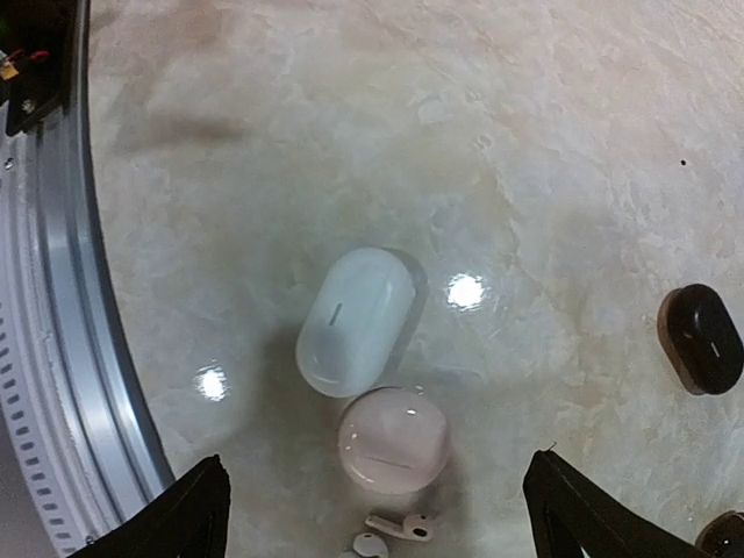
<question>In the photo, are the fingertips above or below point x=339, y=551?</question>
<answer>above</answer>
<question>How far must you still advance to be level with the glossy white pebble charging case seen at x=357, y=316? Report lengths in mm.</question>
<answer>76</answer>
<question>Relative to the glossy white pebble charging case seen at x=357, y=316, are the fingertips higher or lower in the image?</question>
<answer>lower</answer>
